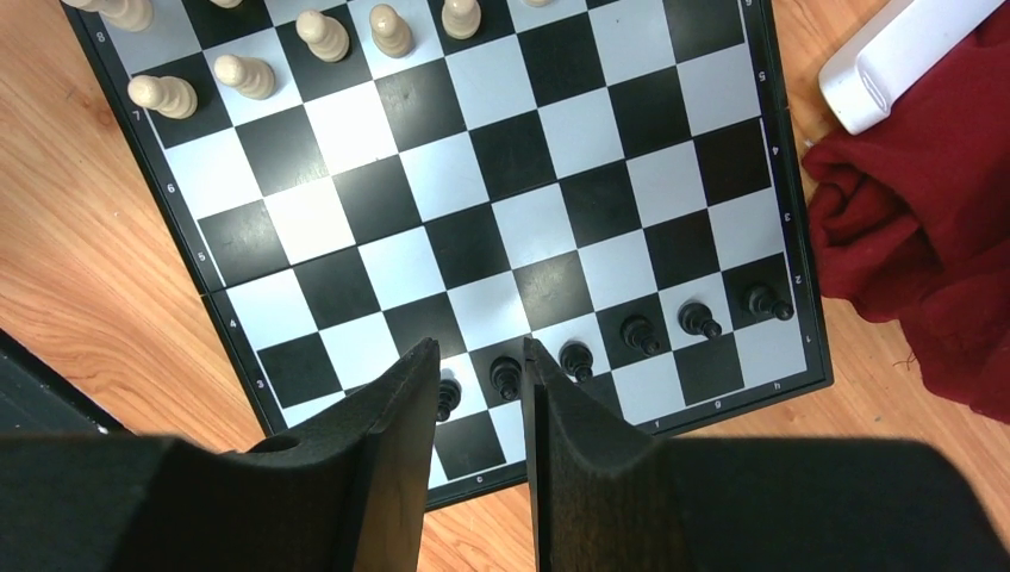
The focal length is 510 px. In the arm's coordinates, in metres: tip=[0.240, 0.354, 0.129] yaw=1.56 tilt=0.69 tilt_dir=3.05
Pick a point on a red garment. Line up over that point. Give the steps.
Red garment: pixel (910, 205)
Going straight down, the gripper lands at: (475, 290)
Offset right in the image: about 0.172 m
Offset up in the image: about 0.040 m
Image right, in the arm's axes = (cos(yaw), sin(yaw)) = (cos(1.56), sin(1.56)) = (0.011, 1.000)
Image up, in the arm's axes = (-sin(yaw), cos(yaw)) = (-1.000, 0.011)
Move = offset right * image right + offset up * image up = 0.172 * (0.011, 1.000) + 0.040 * (-1.000, 0.011) = (-0.038, 0.172) m
Target = tip + move = (0.240, 0.354) + (-0.038, 0.172) = (0.202, 0.526) m
Distance to move = sqrt((-0.038)^2 + 0.172^2) = 0.176 m
Already lined up (within 0.02 m)? 0.176 >= 0.02, so no
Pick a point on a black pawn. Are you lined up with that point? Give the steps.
Black pawn: pixel (696, 321)
Going straight down, the gripper lands at: (475, 290)
Offset right in the image: about 0.102 m
Offset up in the image: about -0.014 m
Image right, in the arm's axes = (cos(yaw), sin(yaw)) = (cos(1.56), sin(1.56)) = (0.011, 1.000)
Image up, in the arm's axes = (-sin(yaw), cos(yaw)) = (-1.000, 0.011)
Move = offset right * image right + offset up * image up = 0.102 * (0.011, 1.000) + (-0.014) * (-1.000, 0.011) = (0.015, 0.102) m
Target = tip + move = (0.240, 0.354) + (0.015, 0.102) = (0.255, 0.456) m
Distance to move = sqrt(0.015^2 + 0.102^2) = 0.103 m
Lined up (within 0.02 m)? 0.103 >= 0.02, so no
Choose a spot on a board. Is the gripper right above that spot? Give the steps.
Board: pixel (503, 187)
Going straight down, the gripper lands at: (475, 290)
Offset right in the image: about 0.013 m
Offset up in the image: about 0.046 m
Image right, in the arm's axes = (cos(yaw), sin(yaw)) = (cos(1.56), sin(1.56)) = (0.011, 1.000)
Image up, in the arm's axes = (-sin(yaw), cos(yaw)) = (-1.000, 0.011)
Move = offset right * image right + offset up * image up = 0.013 * (0.011, 1.000) + 0.046 * (-1.000, 0.011) = (-0.046, 0.014) m
Target = tip + move = (0.240, 0.354) + (-0.046, 0.014) = (0.194, 0.368) m
Distance to move = sqrt((-0.046)^2 + 0.014^2) = 0.048 m
Lined up (within 0.02 m)? 0.048 >= 0.02, so no
